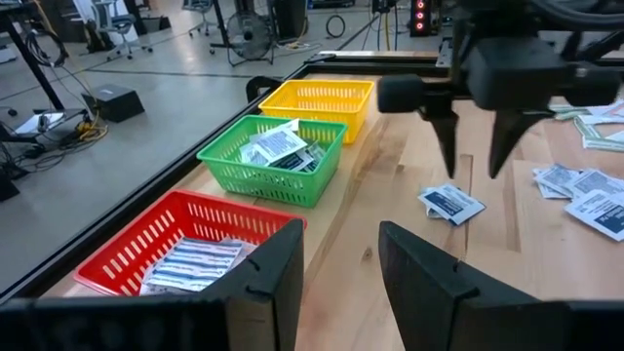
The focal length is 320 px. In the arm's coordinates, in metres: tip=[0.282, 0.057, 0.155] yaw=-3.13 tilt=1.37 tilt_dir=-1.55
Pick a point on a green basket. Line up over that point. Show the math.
Green basket: at (291, 186)
Going straight down, the gripper lands: below the picture
Gap right in the picture ≈ -0.044 m
Gap up in the picture ≈ 0.201 m
Picture right, in the arm's axes = (cos(yaw), sin(yaw)) = (cos(-3.13), sin(-3.13)) = (-1.000, -0.012)
Picture up, in the arm's axes = (-sin(yaw), cos(yaw)) = (0.012, -1.000)
Move = gap right · picture right + gap up · picture up = -0.044 · (-1.000, -0.012) + 0.201 · (0.012, -1.000) = (0.046, -0.200) m
New position = tip + move = (0.282, 0.057) + (0.046, -0.200) = (0.328, -0.143) m
Distance to move = √(0.046² + (-0.200)²) = 0.205 m
Lined up already (within 0.02 m)? 0.205 ≥ 0.02, so no
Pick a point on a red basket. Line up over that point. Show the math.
Red basket: at (191, 214)
Going straight down, the gripper lands: below the picture
Gap right in the picture ≈ -0.143 m
Gap up in the picture ≈ 0.167 m
Picture right, in the arm's axes = (cos(yaw), sin(yaw)) = (cos(-3.13), sin(-3.13)) = (-1.000, -0.012)
Picture up, in the arm's axes = (-sin(yaw), cos(yaw)) = (0.012, -1.000)
Move = gap right · picture right + gap up · picture up = -0.143 · (-1.000, -0.012) + 0.167 · (0.012, -1.000) = (0.145, -0.165) m
New position = tip + move = (0.282, 0.057) + (0.145, -0.165) = (0.427, -0.108) m
Distance to move = √(0.145² + (-0.165)²) = 0.220 m
Lined up already (within 0.02 m)? 0.220 ≥ 0.02, so no
